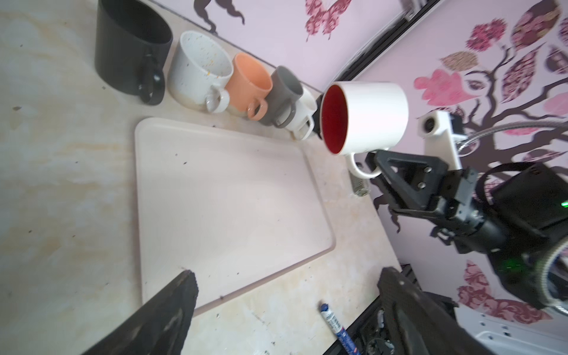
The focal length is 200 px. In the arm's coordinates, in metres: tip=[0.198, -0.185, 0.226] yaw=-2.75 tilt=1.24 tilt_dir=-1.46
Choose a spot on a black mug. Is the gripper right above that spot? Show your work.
Black mug: at (135, 37)
Where the gripper would land: (165, 317)
Offset right in the image ≈ -0.151 m
Offset up in the image ≈ 0.260 m
Image right, in the arm's axes = (cos(yaw), sin(yaw)) = (cos(-2.75), sin(-2.75)) = (-0.924, -0.382)
Image up, in the arm's axes = (-sin(yaw), cos(yaw)) = (0.382, -0.924)
Move = offset right × image right + offset up × image up = -0.151 × (-0.924, -0.382) + 0.260 × (0.382, -0.924) = (0.239, -0.183) m
New position = tip + move = (0.198, -0.185) + (0.239, -0.183) = (0.437, -0.368) m
Length of the move = √(0.239² + (-0.183)²) = 0.301 m
Lined up (within 0.02 m)? 0.301 ≥ 0.02, so no
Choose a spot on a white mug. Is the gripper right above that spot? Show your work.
White mug: at (364, 117)
Where the gripper would land: (165, 317)
Offset right in the image ≈ 0.088 m
Offset up in the image ≈ 0.158 m
Image right, in the arm's axes = (cos(yaw), sin(yaw)) = (cos(-2.75), sin(-2.75)) = (-0.924, -0.382)
Image up, in the arm's axes = (-sin(yaw), cos(yaw)) = (0.382, -0.924)
Move = offset right × image right + offset up × image up = 0.088 × (-0.924, -0.382) + 0.158 × (0.382, -0.924) = (-0.021, -0.180) m
New position = tip + move = (0.198, -0.185) + (-0.021, -0.180) = (0.177, -0.365) m
Length of the move = √((-0.021)² + (-0.180)²) = 0.181 m
Lined up (within 0.02 m)? 0.181 ≥ 0.02, so no
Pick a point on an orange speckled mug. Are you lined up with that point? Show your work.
Orange speckled mug: at (249, 85)
Where the gripper would land: (165, 317)
Offset right in the image ≈ 0.009 m
Offset up in the image ≈ 0.335 m
Image right, in the arm's axes = (cos(yaw), sin(yaw)) = (cos(-2.75), sin(-2.75)) = (-0.924, -0.382)
Image up, in the arm's axes = (-sin(yaw), cos(yaw)) = (0.382, -0.924)
Move = offset right × image right + offset up × image up = 0.009 × (-0.924, -0.382) + 0.335 × (0.382, -0.924) = (0.120, -0.313) m
New position = tip + move = (0.198, -0.185) + (0.120, -0.313) = (0.318, -0.498) m
Length of the move = √(0.120² + (-0.313)²) = 0.335 m
Lined up (within 0.02 m)? 0.335 ≥ 0.02, so no
